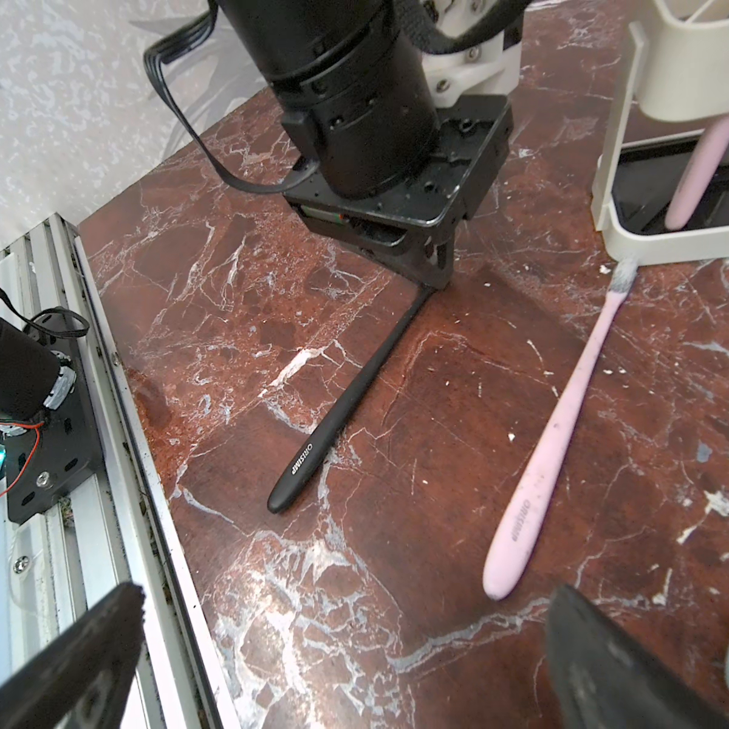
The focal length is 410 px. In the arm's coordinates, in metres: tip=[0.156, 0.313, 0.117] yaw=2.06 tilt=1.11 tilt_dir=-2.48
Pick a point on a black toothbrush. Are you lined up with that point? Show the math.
Black toothbrush: pixel (307, 459)
Going straight down, the gripper lands at: (425, 637)
Offset right in the image ≈ -0.056 m
Offset up in the image ≈ 0.081 m
Image right, in the arm's axes = (cos(yaw), sin(yaw)) = (cos(2.06), sin(2.06)) = (-0.470, 0.883)
Image up, in the arm's axes = (-sin(yaw), cos(yaw)) = (-0.883, -0.470)
Move = offset right × image right + offset up × image up = -0.056 × (-0.470, 0.883) + 0.081 × (-0.883, -0.470) = (-0.045, -0.088) m
New position = tip + move = (0.156, 0.313) + (-0.045, -0.088) = (0.111, 0.225) m
Length of the move = √((-0.045)² + (-0.088)²) = 0.099 m
Lined up (within 0.02 m)? 0.099 ≥ 0.02, so no
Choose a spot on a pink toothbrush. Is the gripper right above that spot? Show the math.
Pink toothbrush: pixel (522, 520)
Going straight down, the gripper lands at: (425, 637)
Offset right in the image ≈ 0.050 m
Offset up in the image ≈ 0.040 m
Image right, in the arm's axes = (cos(yaw), sin(yaw)) = (cos(2.06), sin(2.06)) = (-0.470, 0.883)
Image up, in the arm's axes = (-sin(yaw), cos(yaw)) = (-0.883, -0.470)
Move = offset right × image right + offset up × image up = 0.050 × (-0.470, 0.883) + 0.040 × (-0.883, -0.470) = (-0.059, 0.025) m
New position = tip + move = (0.156, 0.313) + (-0.059, 0.025) = (0.097, 0.338) m
Length of the move = √((-0.059)² + 0.025²) = 0.064 m
Lined up (within 0.02 m)? 0.064 ≥ 0.02, so no
